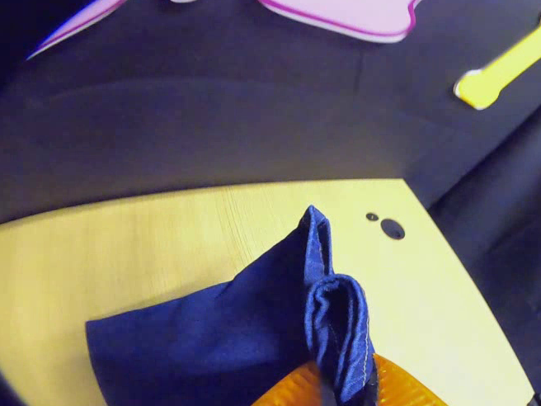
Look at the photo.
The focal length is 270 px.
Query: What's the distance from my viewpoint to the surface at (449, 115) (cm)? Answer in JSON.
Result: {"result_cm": 30.8}
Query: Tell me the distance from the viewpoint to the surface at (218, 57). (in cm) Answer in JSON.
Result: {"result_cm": 17.9}
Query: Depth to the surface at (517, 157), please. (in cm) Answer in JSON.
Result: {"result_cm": 42.1}
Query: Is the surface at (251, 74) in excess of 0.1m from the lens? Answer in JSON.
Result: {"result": true}
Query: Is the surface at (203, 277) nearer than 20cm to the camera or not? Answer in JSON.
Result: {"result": false}
